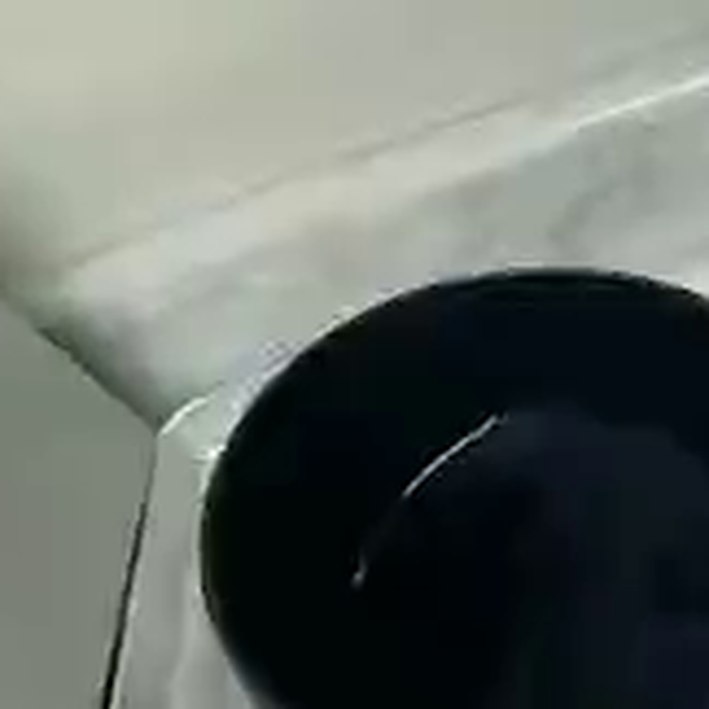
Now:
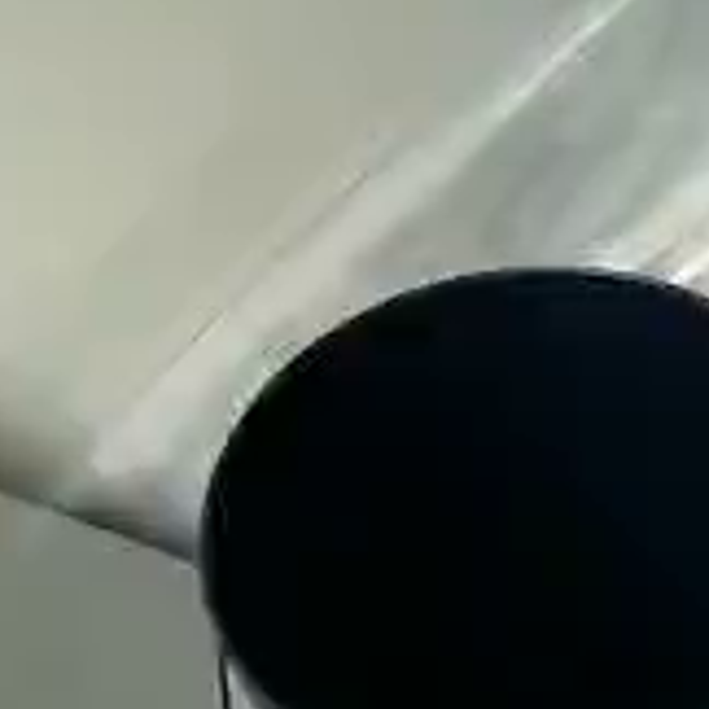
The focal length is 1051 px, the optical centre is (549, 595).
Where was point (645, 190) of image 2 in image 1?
out of view
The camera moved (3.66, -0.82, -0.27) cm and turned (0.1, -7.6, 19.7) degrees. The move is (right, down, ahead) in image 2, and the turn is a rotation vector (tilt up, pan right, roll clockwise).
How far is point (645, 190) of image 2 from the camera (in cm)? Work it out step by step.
Match in image 1: out of view, so can't triangulate
Depth by eye ≈ 47.2 cm
